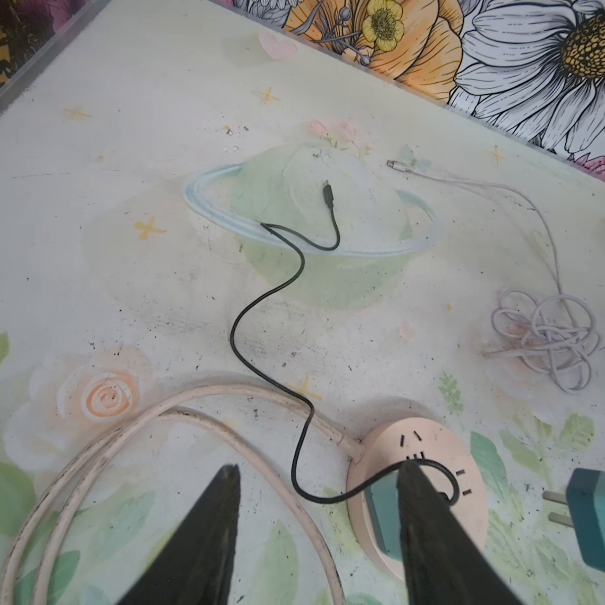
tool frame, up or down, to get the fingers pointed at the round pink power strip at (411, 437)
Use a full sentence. In the end effector's frame, the vertical direction toward the round pink power strip at (411, 437) is down.
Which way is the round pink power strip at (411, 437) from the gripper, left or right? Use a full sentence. Compared with the jaws, the round pink power strip at (411, 437) is off to the right.
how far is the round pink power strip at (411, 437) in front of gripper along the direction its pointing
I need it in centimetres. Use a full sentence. For the fingertips to be even with the round pink power strip at (411, 437), the arm must advance 11.9 centimetres.
